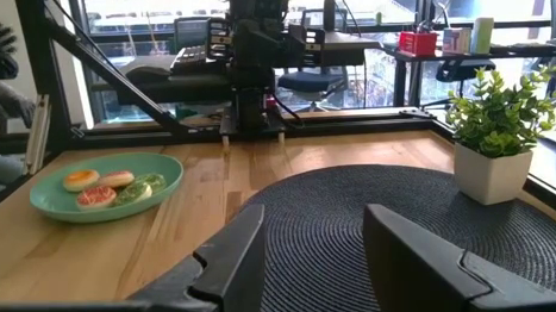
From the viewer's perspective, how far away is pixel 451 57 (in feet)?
7.994

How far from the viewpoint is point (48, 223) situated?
477 mm

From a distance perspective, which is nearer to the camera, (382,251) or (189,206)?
(382,251)

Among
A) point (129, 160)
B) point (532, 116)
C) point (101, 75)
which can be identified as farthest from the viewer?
point (101, 75)

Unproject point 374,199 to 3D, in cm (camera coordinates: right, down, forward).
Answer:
(12.7, 5.7, 51.2)

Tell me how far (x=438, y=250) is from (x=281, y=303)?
0.925ft

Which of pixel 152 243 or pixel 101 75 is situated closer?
pixel 152 243

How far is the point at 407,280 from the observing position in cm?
7.7

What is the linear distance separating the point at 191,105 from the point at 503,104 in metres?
0.794

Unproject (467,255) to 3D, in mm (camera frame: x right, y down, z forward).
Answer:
(36, 19, 73)

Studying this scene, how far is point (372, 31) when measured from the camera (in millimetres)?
3358

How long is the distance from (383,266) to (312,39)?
0.547 meters

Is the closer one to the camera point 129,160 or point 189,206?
point 189,206

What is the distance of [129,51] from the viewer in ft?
10.615

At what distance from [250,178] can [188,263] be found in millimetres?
520

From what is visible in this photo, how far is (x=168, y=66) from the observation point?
1042mm

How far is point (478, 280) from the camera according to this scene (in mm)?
63

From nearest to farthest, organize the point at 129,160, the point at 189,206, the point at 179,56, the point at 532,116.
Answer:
the point at 532,116 < the point at 189,206 < the point at 129,160 < the point at 179,56

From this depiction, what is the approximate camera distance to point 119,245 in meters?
0.427

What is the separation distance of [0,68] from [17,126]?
14.1cm

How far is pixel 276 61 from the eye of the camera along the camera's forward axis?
22.14 inches

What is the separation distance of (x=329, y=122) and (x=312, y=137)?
0.073 meters

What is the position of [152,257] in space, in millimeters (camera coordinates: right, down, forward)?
(-129, 105, 403)
